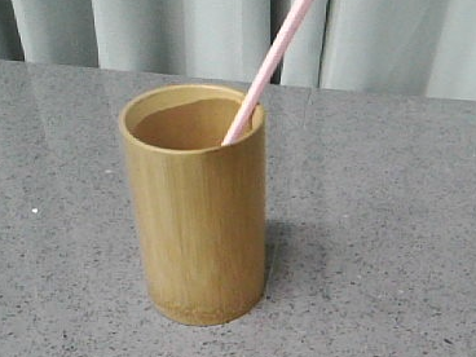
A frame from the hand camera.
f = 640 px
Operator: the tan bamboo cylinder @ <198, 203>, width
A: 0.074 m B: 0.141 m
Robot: A
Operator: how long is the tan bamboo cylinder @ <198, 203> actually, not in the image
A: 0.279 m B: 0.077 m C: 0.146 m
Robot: C
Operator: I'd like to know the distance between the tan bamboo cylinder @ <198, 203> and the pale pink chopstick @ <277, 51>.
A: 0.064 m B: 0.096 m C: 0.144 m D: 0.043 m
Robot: B
